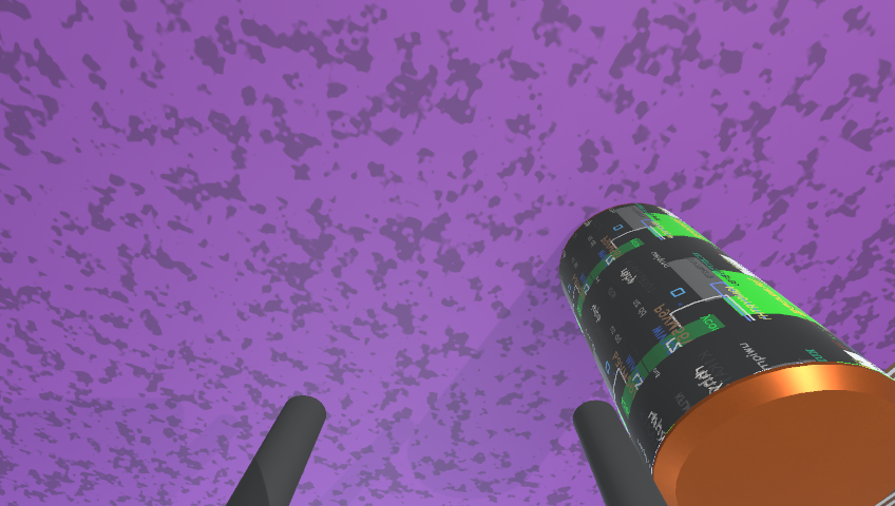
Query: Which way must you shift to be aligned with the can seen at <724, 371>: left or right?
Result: right
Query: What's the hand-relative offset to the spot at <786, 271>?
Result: 17.5 cm to the right, then 0.9 cm up, then 10.3 cm forward
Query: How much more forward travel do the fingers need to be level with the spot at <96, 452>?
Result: 12.2 cm
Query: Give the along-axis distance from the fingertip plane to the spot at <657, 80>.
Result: 9.0 cm
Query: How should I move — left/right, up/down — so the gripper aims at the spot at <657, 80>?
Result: 8.8 cm to the right, then 10.0 cm up
